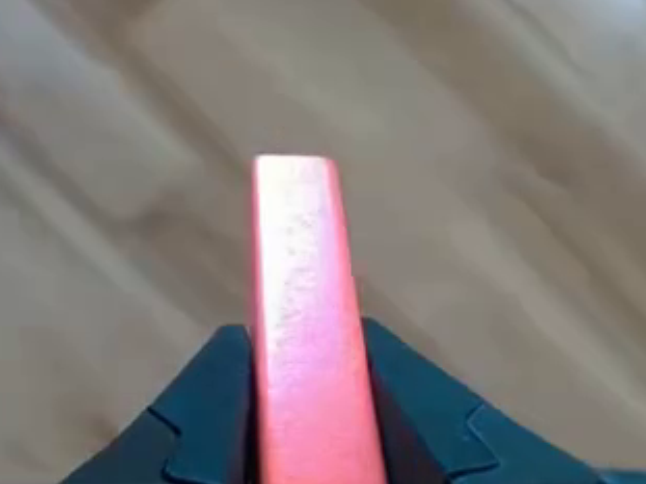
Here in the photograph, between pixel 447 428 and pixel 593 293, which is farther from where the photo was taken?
pixel 593 293

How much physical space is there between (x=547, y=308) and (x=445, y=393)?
19.5 centimetres

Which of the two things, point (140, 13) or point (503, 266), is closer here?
point (140, 13)

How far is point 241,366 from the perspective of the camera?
8.7 centimetres

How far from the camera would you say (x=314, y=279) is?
0.099 m

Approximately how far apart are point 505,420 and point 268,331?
32mm

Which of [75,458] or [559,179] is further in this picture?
[559,179]

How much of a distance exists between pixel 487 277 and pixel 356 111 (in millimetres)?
78

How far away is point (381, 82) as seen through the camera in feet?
0.841

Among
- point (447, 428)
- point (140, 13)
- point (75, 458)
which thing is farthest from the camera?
point (140, 13)

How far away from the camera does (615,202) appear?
278mm

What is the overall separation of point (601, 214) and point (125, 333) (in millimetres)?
185

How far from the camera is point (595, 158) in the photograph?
0.911ft

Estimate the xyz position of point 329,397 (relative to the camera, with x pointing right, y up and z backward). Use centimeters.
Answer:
(0.1, -1.9, -8.4)

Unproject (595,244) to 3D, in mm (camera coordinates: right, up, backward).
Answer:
(102, -1, -273)

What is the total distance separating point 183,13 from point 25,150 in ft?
0.246

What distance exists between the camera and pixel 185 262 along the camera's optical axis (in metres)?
0.229

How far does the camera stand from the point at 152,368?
8.73 inches

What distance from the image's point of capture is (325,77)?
25.0 cm

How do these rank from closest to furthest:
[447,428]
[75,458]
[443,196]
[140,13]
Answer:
[447,428] < [75,458] < [140,13] < [443,196]

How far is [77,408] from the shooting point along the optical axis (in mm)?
213

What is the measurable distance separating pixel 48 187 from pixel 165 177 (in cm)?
4.0

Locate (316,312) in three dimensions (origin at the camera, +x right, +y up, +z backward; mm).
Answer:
(-1, -10, -94)
